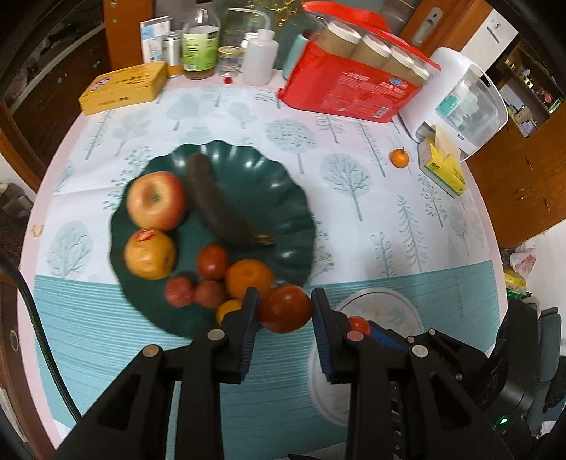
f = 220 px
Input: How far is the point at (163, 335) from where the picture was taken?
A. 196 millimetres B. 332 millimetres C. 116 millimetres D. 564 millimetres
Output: A
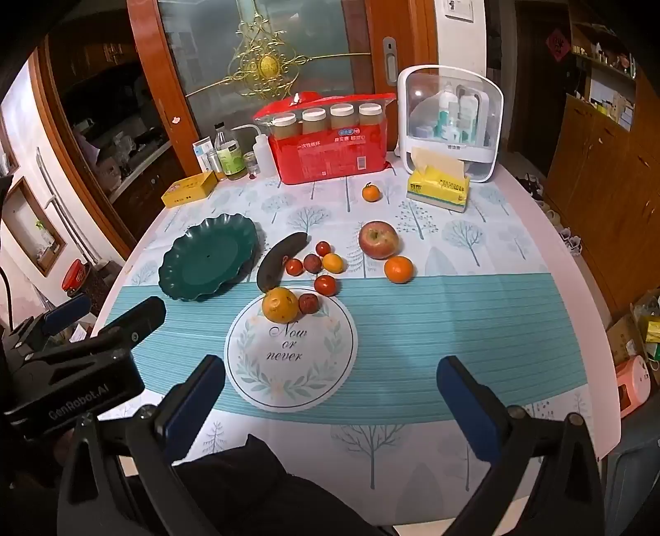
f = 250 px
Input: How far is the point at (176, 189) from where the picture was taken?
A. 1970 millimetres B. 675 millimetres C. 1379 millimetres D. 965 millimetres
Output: B
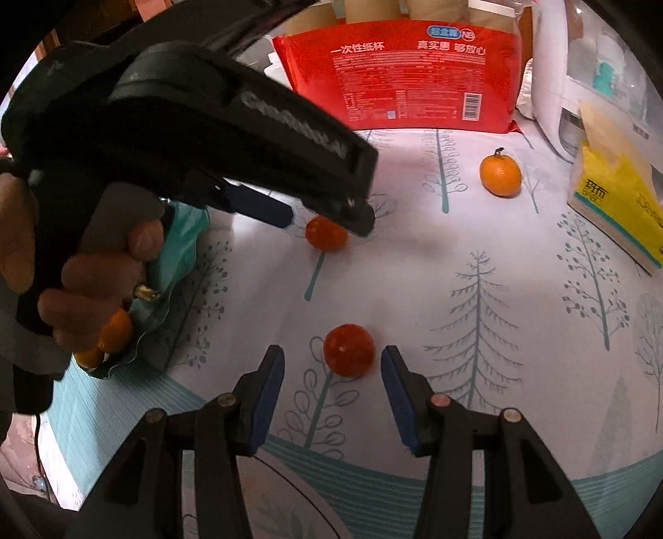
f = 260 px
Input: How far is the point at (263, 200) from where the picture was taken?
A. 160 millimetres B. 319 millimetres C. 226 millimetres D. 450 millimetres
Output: A
